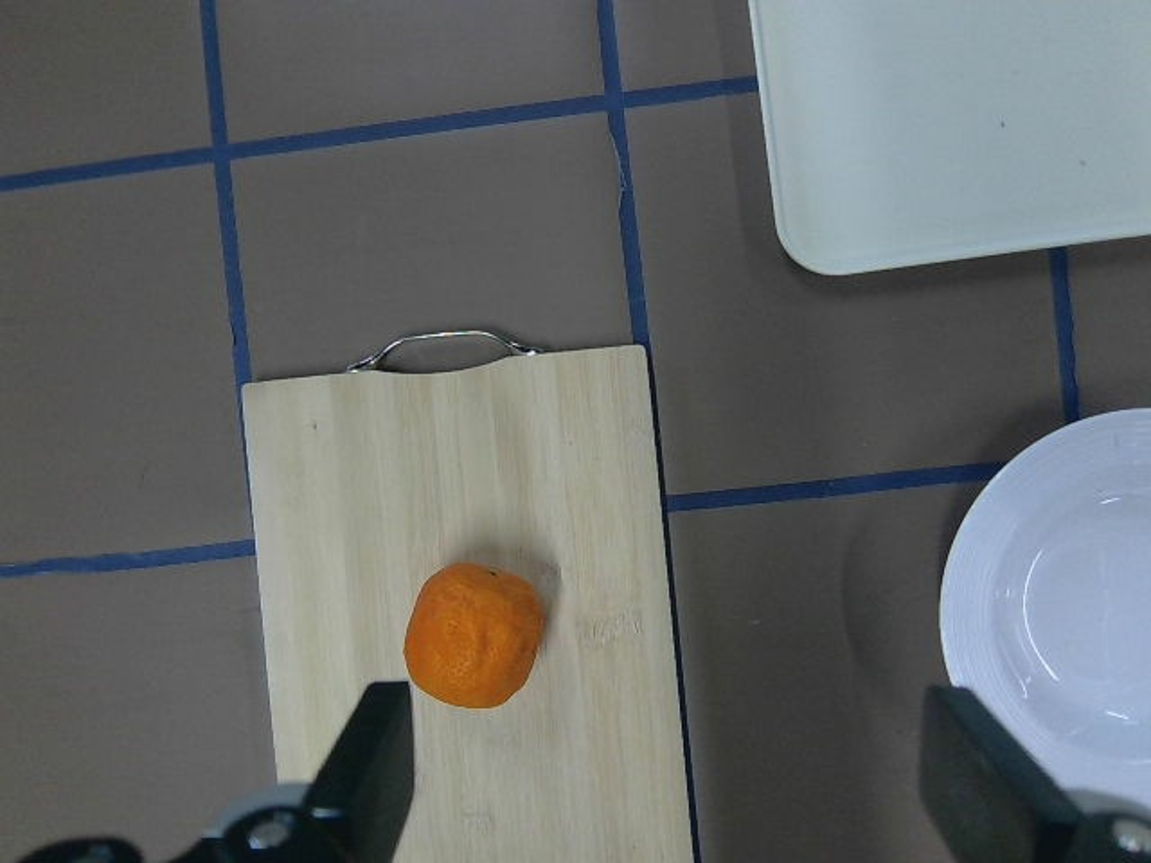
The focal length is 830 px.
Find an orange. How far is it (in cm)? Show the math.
Pixel: (472, 637)
Edge pixels: (451, 706), (496, 571)
Span in the image = √((496 - 451)² + (706 - 571)²) = 142 px
Real span ≈ 7.3 cm
Distance from the camera = focal length · real span / span in the image = 830 · 7.3 / 142 = 42.7 cm
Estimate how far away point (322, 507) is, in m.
0.49
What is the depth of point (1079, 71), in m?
0.47
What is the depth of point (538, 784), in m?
0.49
